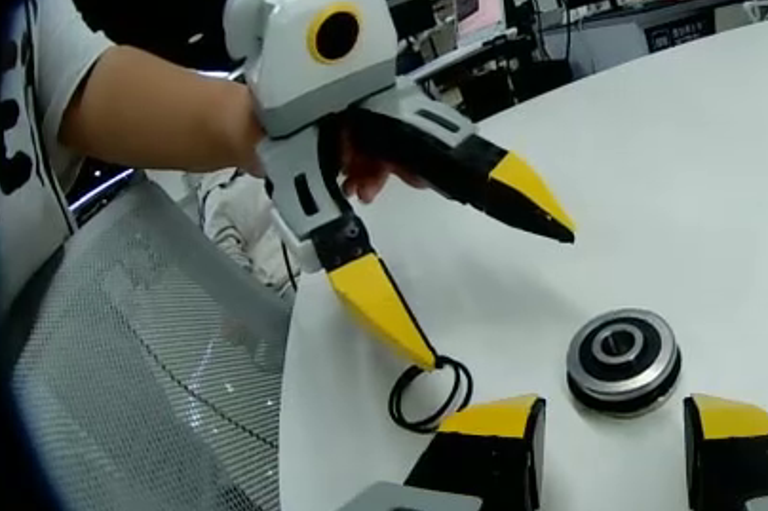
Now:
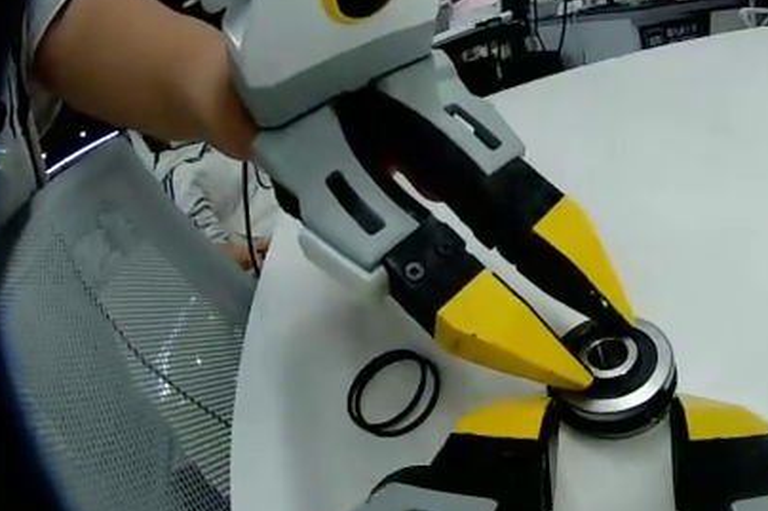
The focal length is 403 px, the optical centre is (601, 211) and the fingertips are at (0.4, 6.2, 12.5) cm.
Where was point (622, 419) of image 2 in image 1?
[629, 399]
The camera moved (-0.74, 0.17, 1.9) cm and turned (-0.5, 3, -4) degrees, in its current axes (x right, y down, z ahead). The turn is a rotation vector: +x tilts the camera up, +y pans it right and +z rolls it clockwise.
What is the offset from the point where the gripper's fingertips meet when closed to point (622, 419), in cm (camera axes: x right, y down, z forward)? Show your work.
Match in image 1: (629, 399)
Lens distortion: significant, but it mostly cancels in the depth
Without the rotation = (629, 399) rotated by (0.5, -3, 4) degrees = (595, 395)
Parallax in x = 595 − 622 = -27 px
Pixels from centre = 595 − 601 = -6 px
Depth = (focal length × move right − pixels from centre × move ahead) ÷ parallax = (403 × (-0.74) − (-6) × 1.9) ÷ (-27) = (-298.22 − (-11.4)) ÷ (-27) = -286.82 ÷ (-27) = 10.6 cm
Right of the camera ≈ 0.6 cm
Down from the camera ≈ 6.1 cm
Offset = (right, down, depth) − fingertips = (0.6, 6.1, 10.6) − (0.4, 6.2, 12.5) = (0.2, -0.1, -1.9) cm
Is that point where the fingertips would close? yes
